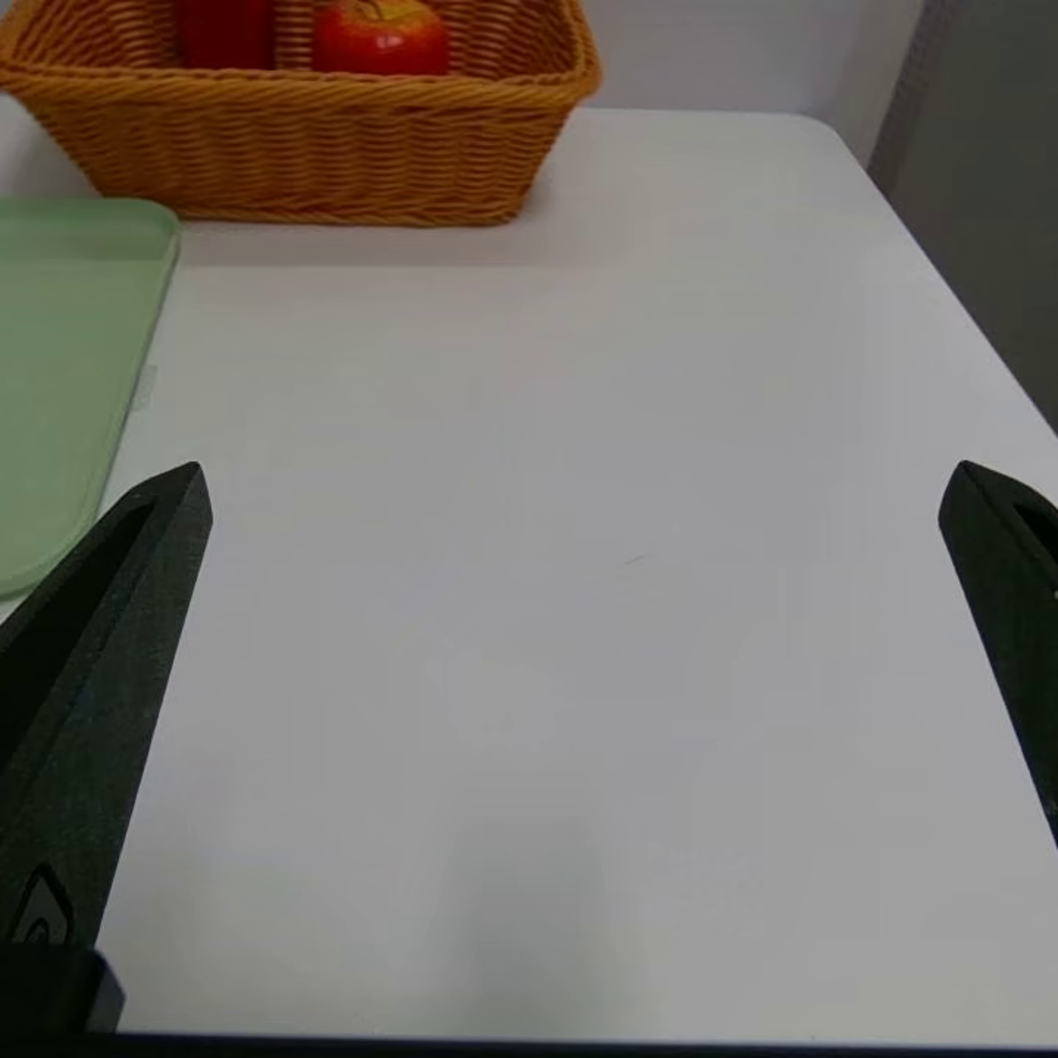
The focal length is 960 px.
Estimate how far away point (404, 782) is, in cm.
28.3
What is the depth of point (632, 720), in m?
0.30
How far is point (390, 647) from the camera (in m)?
0.32
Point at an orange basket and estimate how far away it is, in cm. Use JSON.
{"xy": [290, 138], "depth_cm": 45.6}
